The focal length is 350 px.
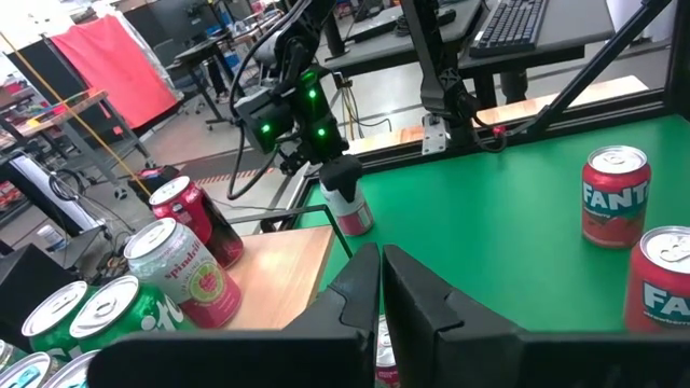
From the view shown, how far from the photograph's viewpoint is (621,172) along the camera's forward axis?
0.381m

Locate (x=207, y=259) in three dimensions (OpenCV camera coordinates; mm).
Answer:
(-145, 64, 361)

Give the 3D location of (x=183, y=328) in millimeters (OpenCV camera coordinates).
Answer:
(-141, 112, 297)

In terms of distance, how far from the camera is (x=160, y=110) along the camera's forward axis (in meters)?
4.889

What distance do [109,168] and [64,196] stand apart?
0.905 meters

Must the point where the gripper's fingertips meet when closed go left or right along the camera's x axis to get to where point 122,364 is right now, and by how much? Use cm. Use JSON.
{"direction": "left", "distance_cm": 3.3}

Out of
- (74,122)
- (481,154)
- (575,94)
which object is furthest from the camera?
(74,122)

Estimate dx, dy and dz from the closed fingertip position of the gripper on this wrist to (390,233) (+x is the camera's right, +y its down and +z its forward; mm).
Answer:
(66, 45, 510)

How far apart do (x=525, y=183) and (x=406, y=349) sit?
59.6 centimetres

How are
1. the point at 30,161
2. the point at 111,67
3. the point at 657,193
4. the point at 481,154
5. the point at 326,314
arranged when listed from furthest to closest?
1. the point at 111,67
2. the point at 30,161
3. the point at 481,154
4. the point at 657,193
5. the point at 326,314

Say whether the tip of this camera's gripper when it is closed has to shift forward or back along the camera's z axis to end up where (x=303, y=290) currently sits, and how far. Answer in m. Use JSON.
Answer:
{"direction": "forward", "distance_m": 0.272}

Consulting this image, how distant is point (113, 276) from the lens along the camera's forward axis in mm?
2505

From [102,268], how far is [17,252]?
2.157 feet

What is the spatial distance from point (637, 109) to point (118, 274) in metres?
2.969

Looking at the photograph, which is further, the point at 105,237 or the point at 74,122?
the point at 74,122

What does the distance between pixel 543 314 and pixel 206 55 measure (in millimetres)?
4176

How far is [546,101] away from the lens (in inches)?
29.84

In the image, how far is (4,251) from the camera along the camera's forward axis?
2.448 meters

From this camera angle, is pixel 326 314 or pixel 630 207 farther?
pixel 630 207

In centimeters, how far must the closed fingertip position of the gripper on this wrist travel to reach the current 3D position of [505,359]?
7.2

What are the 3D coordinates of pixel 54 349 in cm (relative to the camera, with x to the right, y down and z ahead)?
(-23.6, 12.3, 27.8)

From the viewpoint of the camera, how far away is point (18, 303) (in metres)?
1.796

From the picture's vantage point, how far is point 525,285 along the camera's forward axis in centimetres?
45.1

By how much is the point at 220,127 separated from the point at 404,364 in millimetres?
4519

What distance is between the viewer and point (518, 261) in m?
0.482

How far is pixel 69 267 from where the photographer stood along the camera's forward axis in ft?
8.515

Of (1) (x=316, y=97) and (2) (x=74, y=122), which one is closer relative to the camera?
(1) (x=316, y=97)
